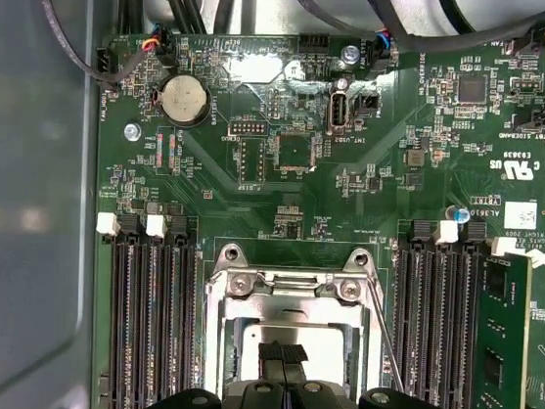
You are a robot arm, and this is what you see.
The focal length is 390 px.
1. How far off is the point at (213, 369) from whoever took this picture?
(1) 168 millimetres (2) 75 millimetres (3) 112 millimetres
(1)
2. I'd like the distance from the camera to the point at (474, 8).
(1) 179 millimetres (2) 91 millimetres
(1)
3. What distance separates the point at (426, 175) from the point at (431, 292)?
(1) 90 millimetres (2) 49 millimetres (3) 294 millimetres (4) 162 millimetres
(2)
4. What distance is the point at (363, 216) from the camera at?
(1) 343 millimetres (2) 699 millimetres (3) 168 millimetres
(3)
